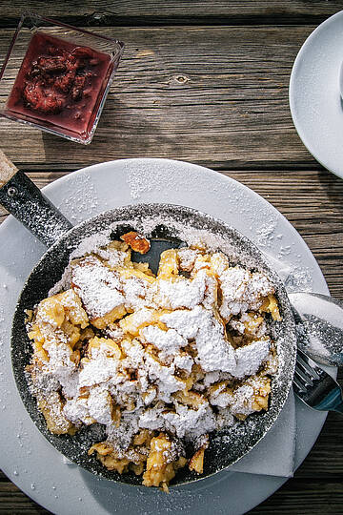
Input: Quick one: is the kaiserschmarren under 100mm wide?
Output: no
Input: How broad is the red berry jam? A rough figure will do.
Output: ~82mm
